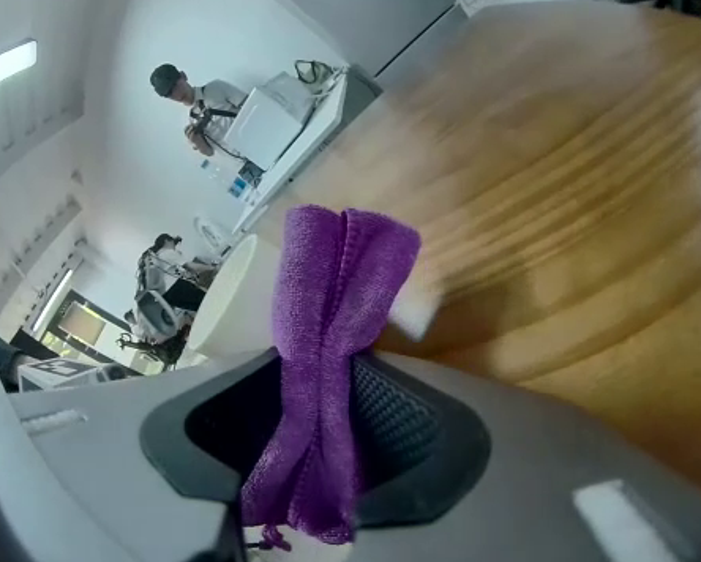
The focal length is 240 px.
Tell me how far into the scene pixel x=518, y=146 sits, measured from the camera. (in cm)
13.5
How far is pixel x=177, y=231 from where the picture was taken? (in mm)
2498
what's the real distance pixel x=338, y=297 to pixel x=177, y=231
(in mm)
3275
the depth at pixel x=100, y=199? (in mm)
2088
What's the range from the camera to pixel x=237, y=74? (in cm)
120.3
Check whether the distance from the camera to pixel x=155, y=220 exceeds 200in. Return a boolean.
False
